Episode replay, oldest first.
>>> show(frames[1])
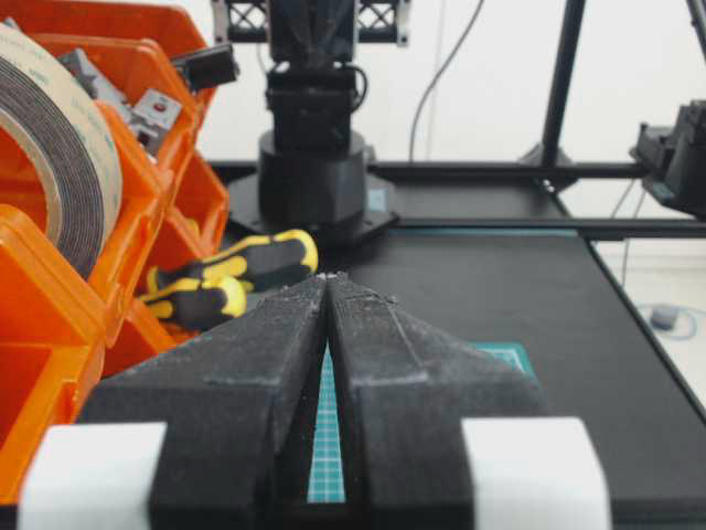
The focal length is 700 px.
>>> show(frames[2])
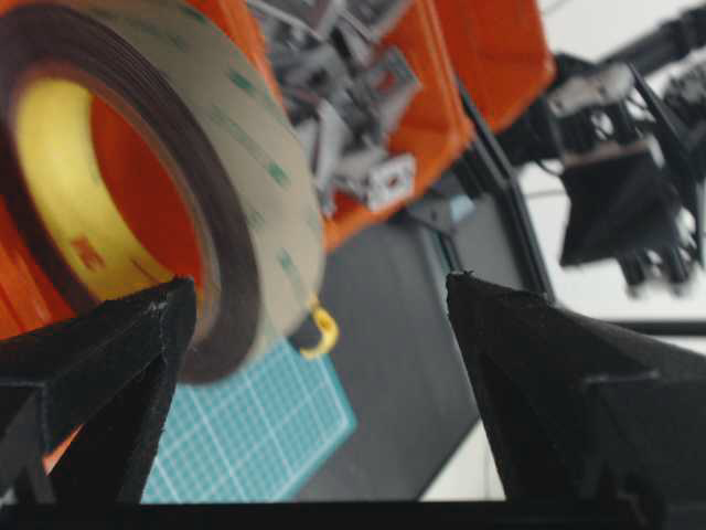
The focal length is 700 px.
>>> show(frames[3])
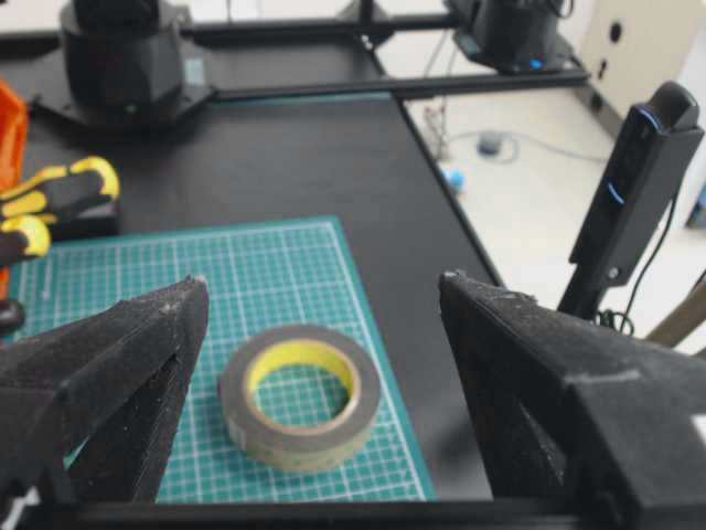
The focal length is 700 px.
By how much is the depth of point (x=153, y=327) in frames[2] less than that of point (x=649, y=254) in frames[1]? 7.0 feet
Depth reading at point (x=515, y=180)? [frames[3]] Around 6.7 feet
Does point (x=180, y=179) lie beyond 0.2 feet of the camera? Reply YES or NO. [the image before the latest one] YES
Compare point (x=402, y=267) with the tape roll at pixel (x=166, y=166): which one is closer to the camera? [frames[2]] The tape roll at pixel (x=166, y=166)
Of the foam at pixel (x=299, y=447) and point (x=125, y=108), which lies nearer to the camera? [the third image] The foam at pixel (x=299, y=447)
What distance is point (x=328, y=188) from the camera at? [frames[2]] Around 1.0 feet
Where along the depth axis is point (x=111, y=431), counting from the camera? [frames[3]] Around 0.4 feet
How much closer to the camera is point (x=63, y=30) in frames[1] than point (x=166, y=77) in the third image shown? 1.0 feet
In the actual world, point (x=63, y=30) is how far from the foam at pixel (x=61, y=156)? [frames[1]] Around 0.9 feet
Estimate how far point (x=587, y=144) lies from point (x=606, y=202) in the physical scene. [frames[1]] Around 0.6 feet
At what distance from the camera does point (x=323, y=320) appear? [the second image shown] Around 1.3 feet
